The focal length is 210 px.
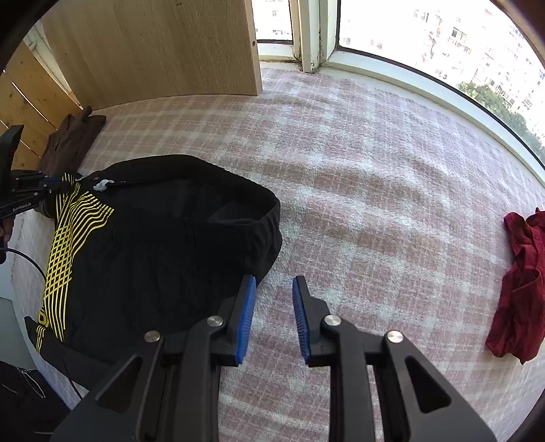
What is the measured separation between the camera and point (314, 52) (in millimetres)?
190

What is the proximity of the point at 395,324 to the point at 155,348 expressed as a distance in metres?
0.148

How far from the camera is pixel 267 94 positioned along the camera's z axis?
205 millimetres

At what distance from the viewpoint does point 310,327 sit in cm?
7.5

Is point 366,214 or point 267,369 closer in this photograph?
point 267,369

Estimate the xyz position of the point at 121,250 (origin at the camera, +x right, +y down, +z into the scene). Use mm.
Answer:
(-152, 25, 167)

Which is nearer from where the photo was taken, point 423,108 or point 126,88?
point 423,108

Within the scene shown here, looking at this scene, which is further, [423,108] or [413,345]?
[423,108]

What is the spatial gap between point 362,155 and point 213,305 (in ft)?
0.570

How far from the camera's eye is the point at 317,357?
0.212 ft

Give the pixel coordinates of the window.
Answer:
(442, 30)

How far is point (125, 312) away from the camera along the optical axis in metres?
0.143

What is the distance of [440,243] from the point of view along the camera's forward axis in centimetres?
13.2

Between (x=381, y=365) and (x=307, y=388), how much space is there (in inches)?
3.30

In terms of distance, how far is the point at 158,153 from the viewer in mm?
199

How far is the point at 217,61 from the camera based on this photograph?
17.1 cm

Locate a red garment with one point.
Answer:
(521, 282)

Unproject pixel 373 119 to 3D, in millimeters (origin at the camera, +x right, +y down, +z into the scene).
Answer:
(103, -110, 179)

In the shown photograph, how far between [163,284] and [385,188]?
0.198 metres
